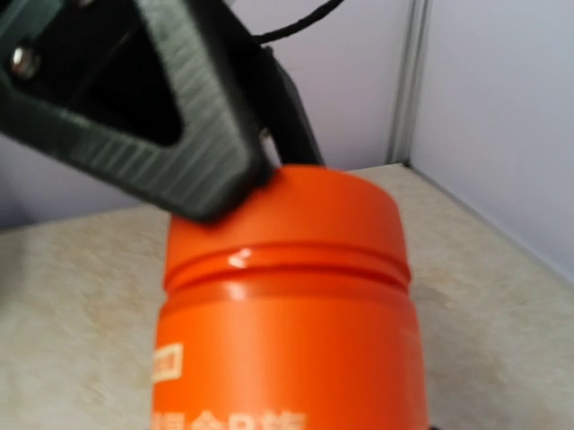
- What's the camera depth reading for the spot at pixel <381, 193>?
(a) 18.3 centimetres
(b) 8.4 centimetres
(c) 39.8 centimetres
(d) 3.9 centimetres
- b
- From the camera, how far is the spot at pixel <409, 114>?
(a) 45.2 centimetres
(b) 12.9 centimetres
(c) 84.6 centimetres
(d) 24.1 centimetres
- c
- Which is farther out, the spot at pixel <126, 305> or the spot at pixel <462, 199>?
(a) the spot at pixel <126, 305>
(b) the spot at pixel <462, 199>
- b
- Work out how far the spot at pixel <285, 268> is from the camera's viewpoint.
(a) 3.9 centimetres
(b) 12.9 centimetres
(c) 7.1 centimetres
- c
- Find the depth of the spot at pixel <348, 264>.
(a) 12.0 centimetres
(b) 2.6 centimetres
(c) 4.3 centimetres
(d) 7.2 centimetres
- d
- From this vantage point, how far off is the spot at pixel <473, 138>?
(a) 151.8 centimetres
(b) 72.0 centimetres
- b
